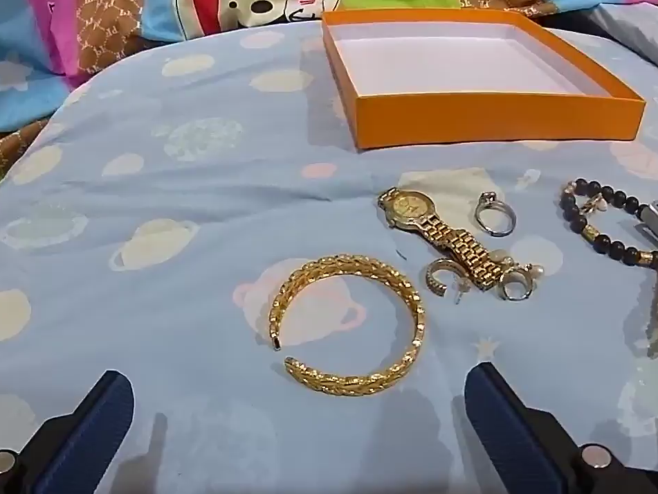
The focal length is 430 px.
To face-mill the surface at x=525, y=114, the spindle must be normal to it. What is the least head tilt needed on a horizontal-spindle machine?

2 deg.

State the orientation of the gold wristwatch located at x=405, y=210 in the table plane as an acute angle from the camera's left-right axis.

60 deg.

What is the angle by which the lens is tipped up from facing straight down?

44 deg.

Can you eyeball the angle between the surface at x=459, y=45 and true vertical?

87 deg.

